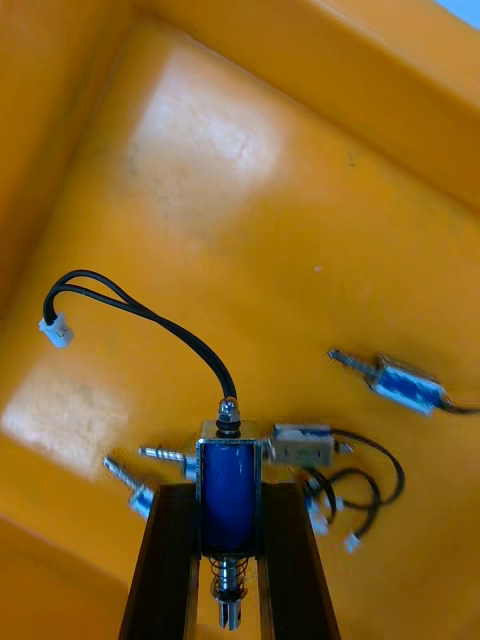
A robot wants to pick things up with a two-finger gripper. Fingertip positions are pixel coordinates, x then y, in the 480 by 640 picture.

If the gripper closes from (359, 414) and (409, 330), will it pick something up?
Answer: Yes

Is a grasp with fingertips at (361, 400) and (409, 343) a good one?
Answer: Yes

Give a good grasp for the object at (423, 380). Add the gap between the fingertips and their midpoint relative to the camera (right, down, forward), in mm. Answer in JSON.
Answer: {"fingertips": [[376, 411], [410, 342]], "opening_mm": 37, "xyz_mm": [77, 32, 185]}

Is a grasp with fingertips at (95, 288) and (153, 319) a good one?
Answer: No

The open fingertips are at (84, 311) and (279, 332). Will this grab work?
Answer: Yes

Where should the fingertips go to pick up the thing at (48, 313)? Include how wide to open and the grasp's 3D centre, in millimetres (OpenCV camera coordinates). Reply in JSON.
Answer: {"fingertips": [[123, 263], [133, 341]], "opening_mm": 37, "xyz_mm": [-47, -3, 180]}

